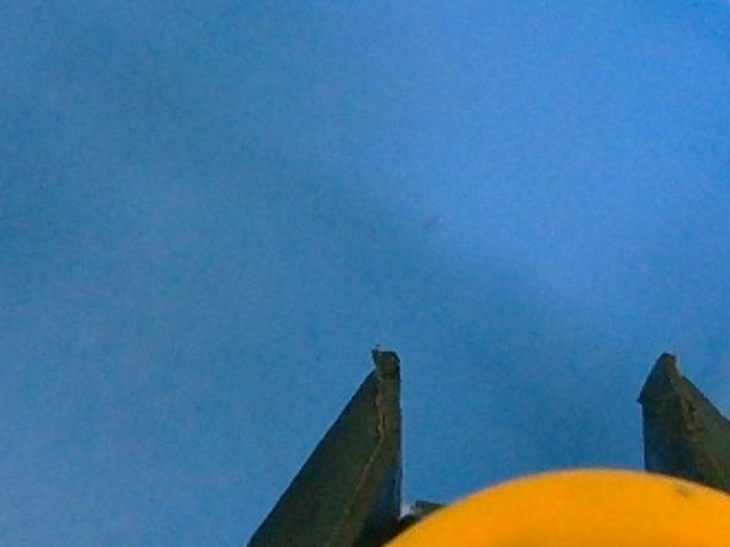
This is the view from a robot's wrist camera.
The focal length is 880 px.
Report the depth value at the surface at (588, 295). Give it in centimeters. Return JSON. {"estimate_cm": 15.3}
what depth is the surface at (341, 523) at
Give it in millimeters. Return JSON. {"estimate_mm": 76}
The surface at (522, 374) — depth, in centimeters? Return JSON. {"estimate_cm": 14.7}
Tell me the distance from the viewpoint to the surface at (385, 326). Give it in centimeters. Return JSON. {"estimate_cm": 14.6}
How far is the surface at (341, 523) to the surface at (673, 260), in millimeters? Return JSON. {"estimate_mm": 104}
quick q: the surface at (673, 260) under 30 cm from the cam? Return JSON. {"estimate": true}
